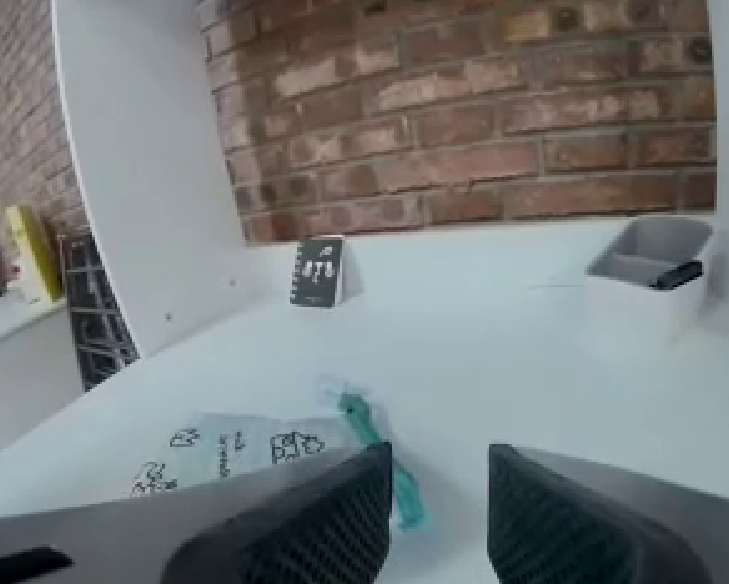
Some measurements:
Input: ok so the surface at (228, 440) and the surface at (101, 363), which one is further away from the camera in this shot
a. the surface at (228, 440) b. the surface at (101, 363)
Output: b
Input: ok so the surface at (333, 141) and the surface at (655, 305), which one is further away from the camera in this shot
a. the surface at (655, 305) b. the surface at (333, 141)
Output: b
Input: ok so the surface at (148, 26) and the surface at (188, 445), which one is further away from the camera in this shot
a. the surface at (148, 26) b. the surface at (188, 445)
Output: a
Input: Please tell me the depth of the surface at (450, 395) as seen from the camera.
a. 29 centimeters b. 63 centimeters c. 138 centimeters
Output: a
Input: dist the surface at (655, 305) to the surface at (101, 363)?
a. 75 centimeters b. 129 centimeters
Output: b
